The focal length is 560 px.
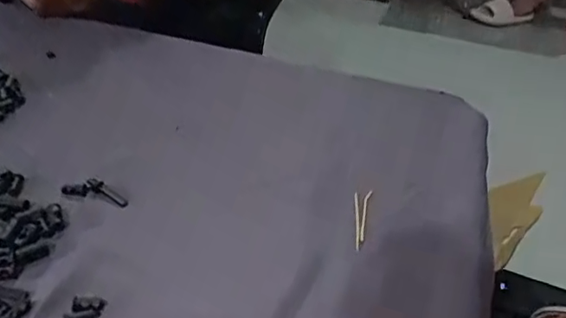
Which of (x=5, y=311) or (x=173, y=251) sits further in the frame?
(x=173, y=251)

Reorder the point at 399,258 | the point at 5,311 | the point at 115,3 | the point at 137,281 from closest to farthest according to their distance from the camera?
the point at 5,311
the point at 137,281
the point at 399,258
the point at 115,3

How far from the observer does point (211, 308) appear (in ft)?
1.082

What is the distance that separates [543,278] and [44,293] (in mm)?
682

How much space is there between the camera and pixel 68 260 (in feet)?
1.119

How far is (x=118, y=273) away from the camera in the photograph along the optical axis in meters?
0.340

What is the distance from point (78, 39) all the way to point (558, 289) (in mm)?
667

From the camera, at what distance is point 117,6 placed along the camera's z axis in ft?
2.401

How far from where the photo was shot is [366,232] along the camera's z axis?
0.376 meters

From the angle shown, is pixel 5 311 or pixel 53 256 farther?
pixel 53 256

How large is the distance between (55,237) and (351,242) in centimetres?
19.0

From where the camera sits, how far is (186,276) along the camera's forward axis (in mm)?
344

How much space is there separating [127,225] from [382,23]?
158.6cm

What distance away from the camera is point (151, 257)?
354 millimetres

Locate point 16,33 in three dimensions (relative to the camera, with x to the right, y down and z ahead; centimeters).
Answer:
(-27.1, -12.8, 57.1)

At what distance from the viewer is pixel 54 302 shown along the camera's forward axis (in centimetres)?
31.4

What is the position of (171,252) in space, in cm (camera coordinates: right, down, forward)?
(-7.0, 5.9, 35.5)

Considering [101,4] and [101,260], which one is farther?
[101,4]

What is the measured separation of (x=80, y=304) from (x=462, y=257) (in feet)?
0.792

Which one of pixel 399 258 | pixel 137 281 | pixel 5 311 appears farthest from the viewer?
pixel 399 258

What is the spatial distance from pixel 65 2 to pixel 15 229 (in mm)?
311

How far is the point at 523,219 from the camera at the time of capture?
68.5 cm

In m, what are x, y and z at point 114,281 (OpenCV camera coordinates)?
(-0.100, 0.073, 0.333)
